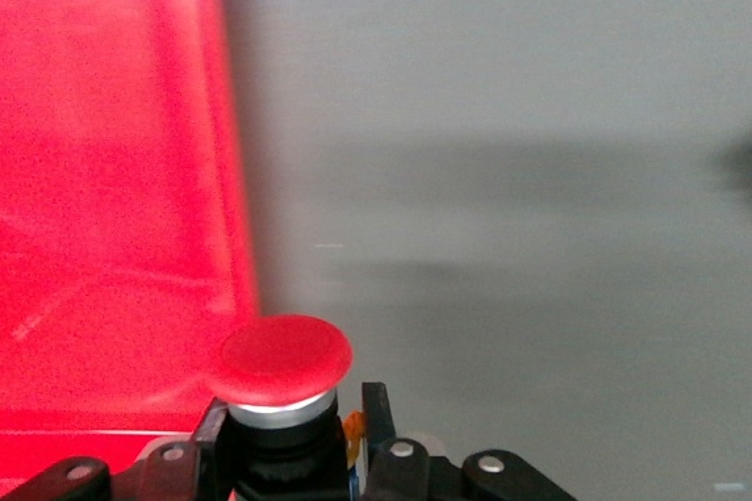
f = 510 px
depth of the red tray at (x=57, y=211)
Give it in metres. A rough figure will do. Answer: 0.26
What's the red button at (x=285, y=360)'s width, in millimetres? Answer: 34
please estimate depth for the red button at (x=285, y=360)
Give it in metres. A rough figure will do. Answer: 0.12
